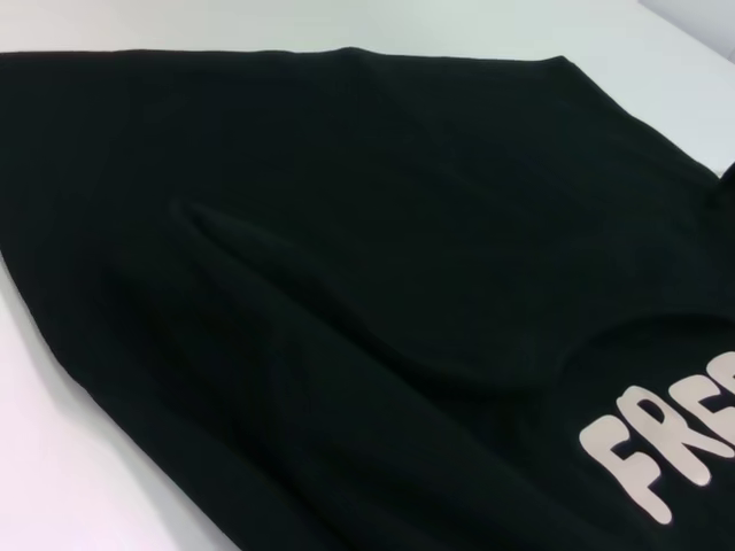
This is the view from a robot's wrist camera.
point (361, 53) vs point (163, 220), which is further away point (361, 53)
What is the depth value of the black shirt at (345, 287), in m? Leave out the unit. 0.313
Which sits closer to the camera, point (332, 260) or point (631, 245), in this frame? point (332, 260)
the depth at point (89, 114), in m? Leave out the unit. 0.354
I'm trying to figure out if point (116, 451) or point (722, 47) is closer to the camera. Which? point (116, 451)
